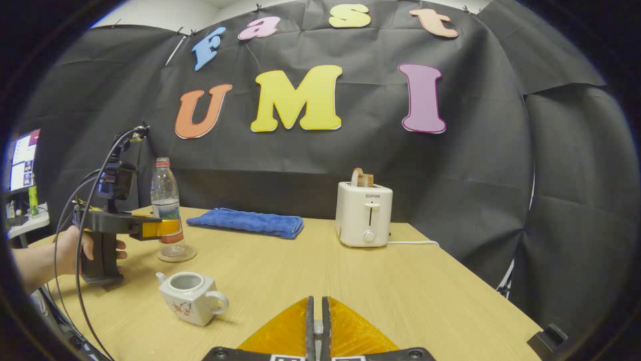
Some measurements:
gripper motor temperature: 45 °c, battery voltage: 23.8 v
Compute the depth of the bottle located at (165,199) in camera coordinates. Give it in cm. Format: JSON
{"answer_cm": 35.9}
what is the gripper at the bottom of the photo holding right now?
nothing, it's empty
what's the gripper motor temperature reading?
45 °c
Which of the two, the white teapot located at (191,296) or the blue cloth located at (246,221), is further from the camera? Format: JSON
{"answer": "blue cloth"}
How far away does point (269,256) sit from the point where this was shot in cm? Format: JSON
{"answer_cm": 44.9}
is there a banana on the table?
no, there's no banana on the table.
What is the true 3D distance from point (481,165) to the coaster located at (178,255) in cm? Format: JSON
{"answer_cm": 97.3}
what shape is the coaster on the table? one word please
round
